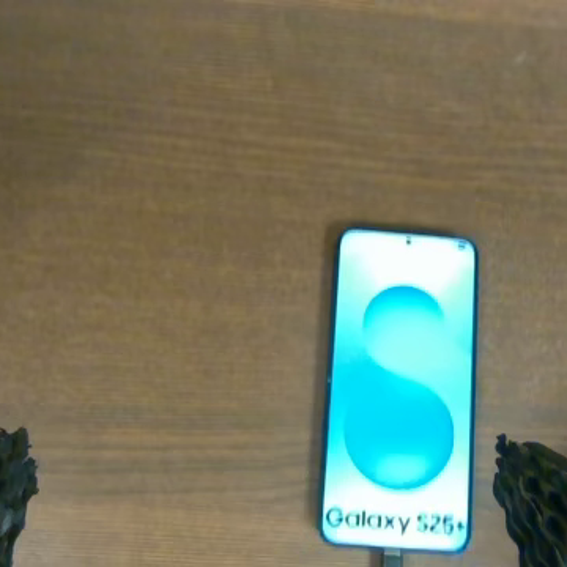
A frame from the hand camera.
How much reach is still needed along the approach axis to get level with the phone seen at 397,446, in cm? Answer in JSON. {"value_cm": 12.4}
How far apart sideways are the gripper tips and the phone seen at 397,446, and in what direction, in cm? Answer in JSON. Positive means left. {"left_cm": -6.2}
